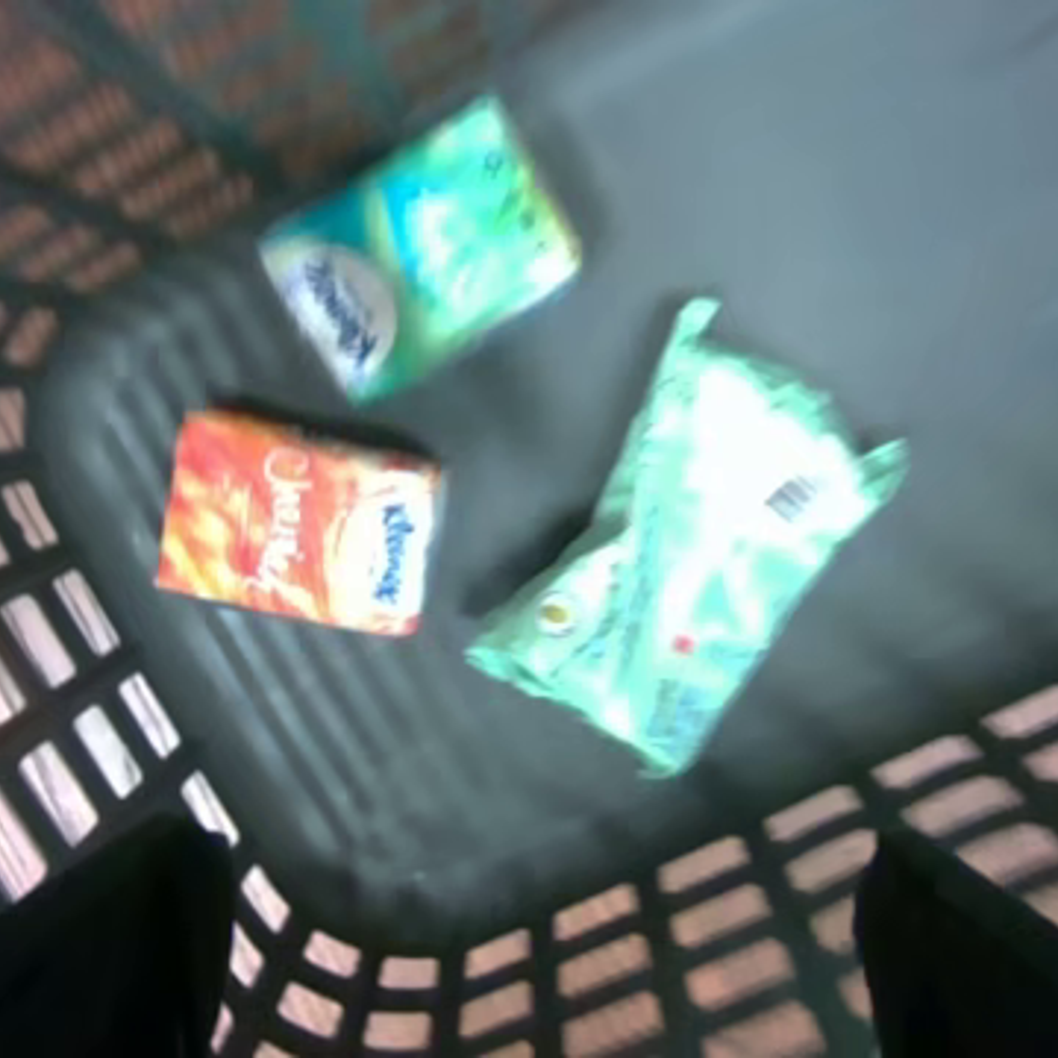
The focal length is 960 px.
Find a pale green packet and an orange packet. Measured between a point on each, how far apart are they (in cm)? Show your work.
Pale green packet: pixel (636, 633), depth ~ 27.3 cm
Orange packet: pixel (304, 515), depth ~ 26.5 cm
Offset in the image plane ~ 9.9 cm
Depth offset = 27.3 - 26.5 = 0.8 cm
Total distance = sqrt(offset in the image plane**2 + depth offset**2) = sqrt(9.9**2 + 0.8**2) = 9.9 cm
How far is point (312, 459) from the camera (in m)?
0.264
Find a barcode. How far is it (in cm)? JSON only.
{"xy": [792, 498], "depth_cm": 26.9}
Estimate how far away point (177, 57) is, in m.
0.179
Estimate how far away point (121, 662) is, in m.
0.282
